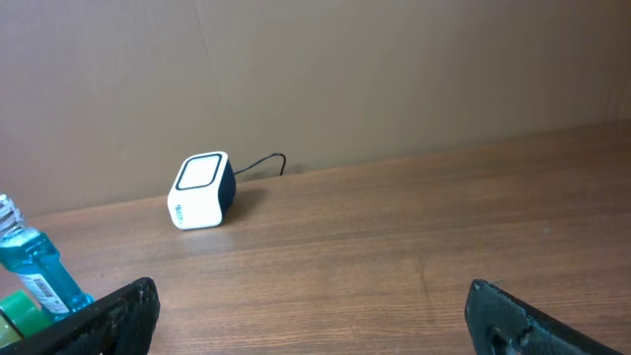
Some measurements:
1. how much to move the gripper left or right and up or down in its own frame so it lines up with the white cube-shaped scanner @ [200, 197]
left: 178 mm and down: 167 mm
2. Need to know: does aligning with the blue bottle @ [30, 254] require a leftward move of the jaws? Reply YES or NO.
YES
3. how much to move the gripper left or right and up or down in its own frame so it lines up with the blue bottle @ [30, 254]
left: 274 mm and down: 125 mm
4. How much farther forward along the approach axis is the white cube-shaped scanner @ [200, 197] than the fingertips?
approximately 370 mm
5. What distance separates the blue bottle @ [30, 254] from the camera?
approximately 306 mm
